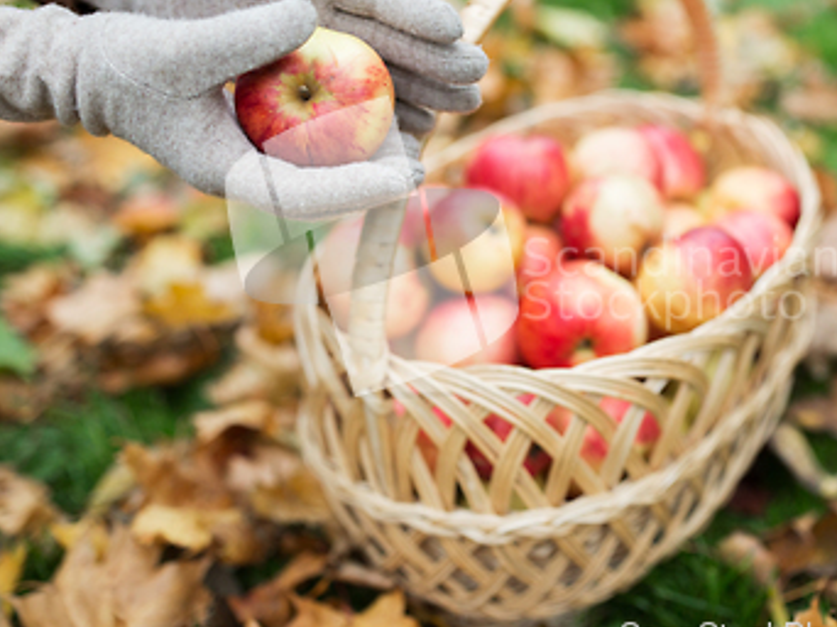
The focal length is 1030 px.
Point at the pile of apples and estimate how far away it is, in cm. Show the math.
Location: (581, 263)
Edges: (336, 317), (791, 189)
Size in pixels = √((791 - 336)² + (317 - 189)²) = 473 px
Physical size ≈ 29.7 cm
Distance = focal length · physical size / size in pixels = 1030 · 29.7 / 473 = 64.7 cm
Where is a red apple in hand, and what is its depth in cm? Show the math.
Location: (319, 101)
Edges: (238, 116), (390, 89)
Size in pixels = √((390 - 238)² + (116 - 89)²) = 154 px
Physical size ≈ 7.3 cm
Distance = focal length · physical size / size in pixels = 1030 · 7.3 / 154 = 48.8 cm
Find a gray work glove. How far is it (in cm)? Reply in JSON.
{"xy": [160, 96], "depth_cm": 46.7}
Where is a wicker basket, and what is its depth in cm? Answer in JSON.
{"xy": [674, 380], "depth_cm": 60.2}
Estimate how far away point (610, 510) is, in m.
0.552
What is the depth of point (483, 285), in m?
0.618
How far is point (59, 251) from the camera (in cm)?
90.0
